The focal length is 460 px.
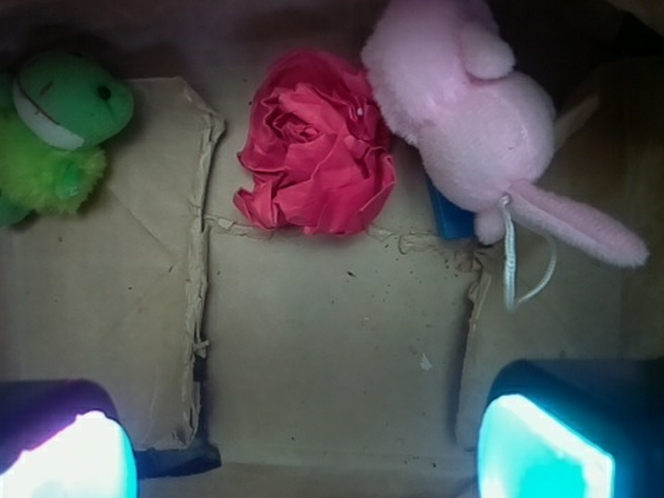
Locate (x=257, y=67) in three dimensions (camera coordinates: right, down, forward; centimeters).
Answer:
(-2.7, -6.8, 17.1)

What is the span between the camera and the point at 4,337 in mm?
196

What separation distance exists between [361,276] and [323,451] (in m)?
0.076

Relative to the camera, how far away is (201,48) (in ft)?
0.554

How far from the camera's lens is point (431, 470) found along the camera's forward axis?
0.186 meters

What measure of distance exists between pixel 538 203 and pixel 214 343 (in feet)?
0.441

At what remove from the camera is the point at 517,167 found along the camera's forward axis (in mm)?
117

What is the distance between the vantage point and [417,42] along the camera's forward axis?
0.397ft

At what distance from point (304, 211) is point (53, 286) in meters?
0.134

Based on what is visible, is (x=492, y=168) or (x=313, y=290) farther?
(x=313, y=290)

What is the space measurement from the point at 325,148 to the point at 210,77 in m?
0.072

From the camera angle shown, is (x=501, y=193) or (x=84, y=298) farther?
(x=84, y=298)

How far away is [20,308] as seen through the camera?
196mm

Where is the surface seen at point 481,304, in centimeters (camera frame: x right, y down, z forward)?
(5.5, 2.0, 17.4)

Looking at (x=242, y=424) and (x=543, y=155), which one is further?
(x=242, y=424)

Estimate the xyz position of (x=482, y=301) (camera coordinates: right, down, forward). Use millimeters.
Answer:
(55, 19, 173)

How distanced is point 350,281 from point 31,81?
0.134 m

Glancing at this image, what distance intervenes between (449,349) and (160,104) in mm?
147

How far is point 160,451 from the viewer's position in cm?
19.7

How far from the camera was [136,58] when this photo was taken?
0.171 meters

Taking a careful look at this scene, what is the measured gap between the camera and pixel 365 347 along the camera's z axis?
0.184 m
